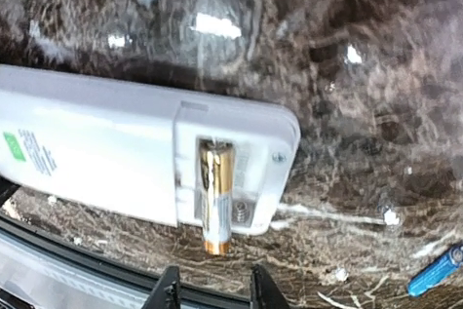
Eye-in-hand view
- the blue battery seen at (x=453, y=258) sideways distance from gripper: right by 4.5 inches
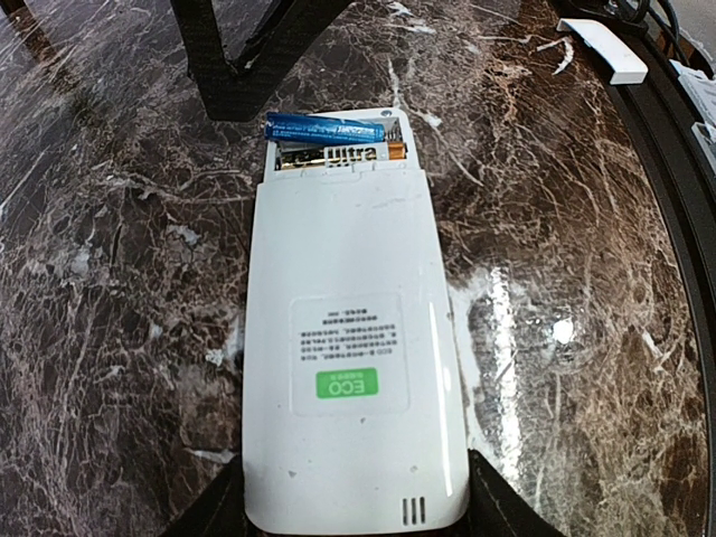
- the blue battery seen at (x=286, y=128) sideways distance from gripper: left by 1.0 inches
